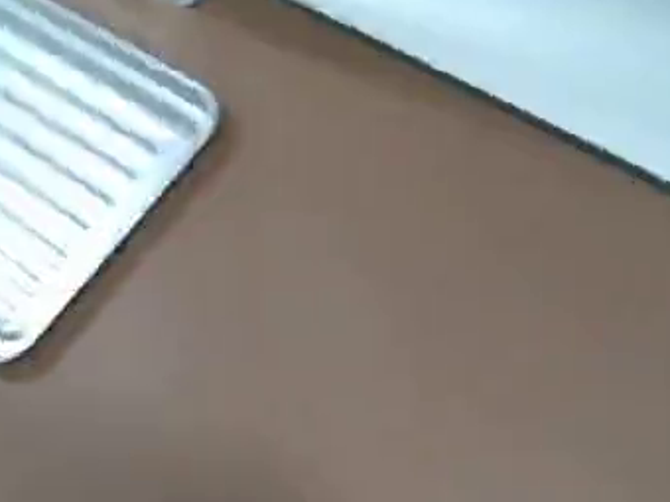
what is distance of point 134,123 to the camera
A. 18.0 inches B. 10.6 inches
A

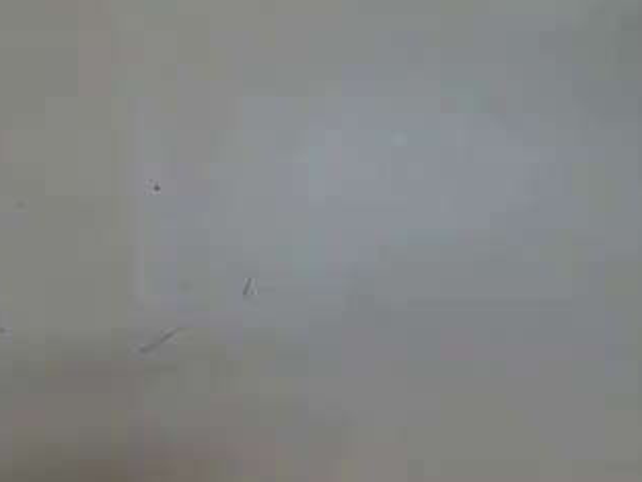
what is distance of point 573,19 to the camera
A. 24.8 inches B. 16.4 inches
A

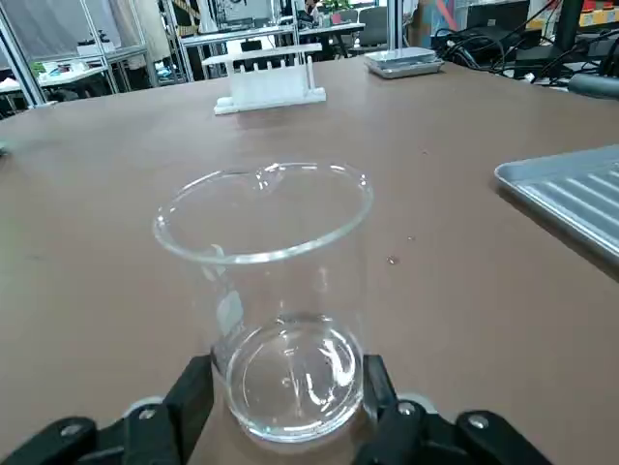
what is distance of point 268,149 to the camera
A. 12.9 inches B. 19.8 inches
B

